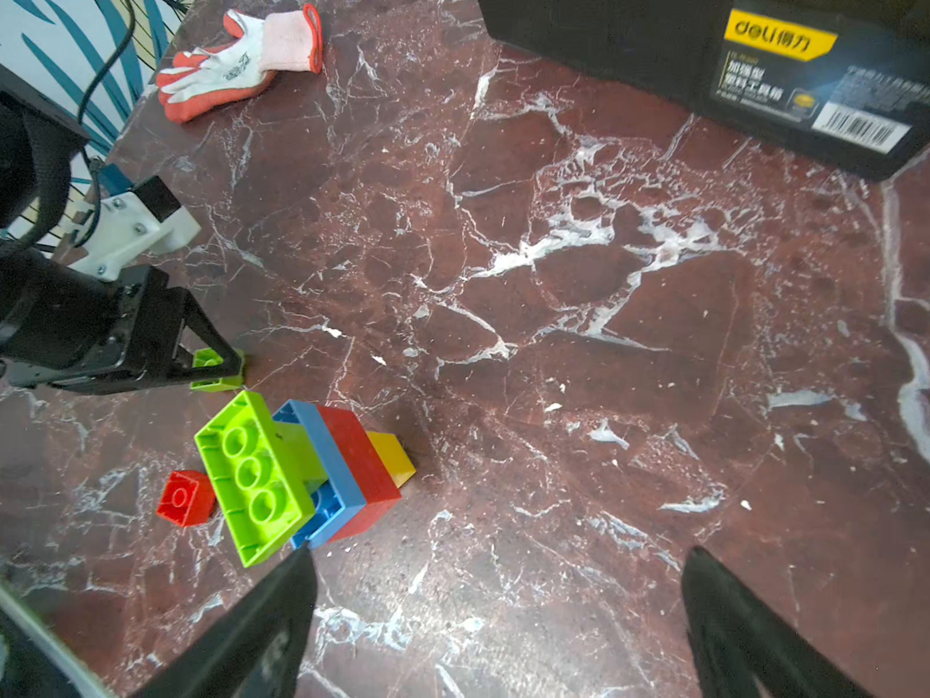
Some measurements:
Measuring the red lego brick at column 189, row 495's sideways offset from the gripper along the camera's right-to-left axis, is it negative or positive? positive
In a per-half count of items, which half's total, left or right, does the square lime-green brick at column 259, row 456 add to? left
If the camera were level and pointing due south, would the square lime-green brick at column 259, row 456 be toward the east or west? east
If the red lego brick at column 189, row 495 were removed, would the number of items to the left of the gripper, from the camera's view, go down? yes
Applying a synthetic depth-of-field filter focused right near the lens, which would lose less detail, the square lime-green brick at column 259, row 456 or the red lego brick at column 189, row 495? the square lime-green brick
